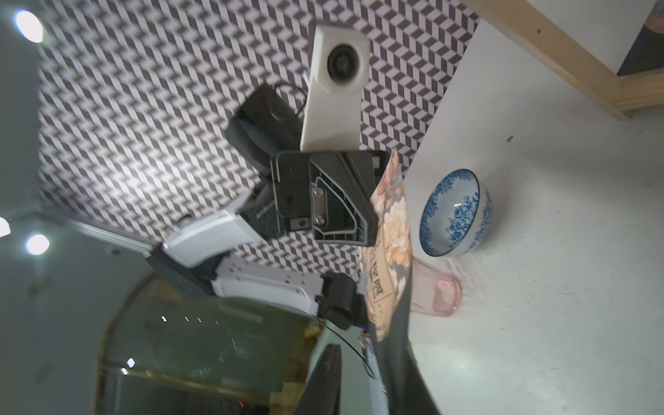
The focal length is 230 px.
### How far must I push the gripper forward so the fingertips line up with the blue-patterned bowl at (455, 221)?
24.4 cm

### quick check: the blue-patterned bowl at (455, 221) left or right of the tool tip
Right

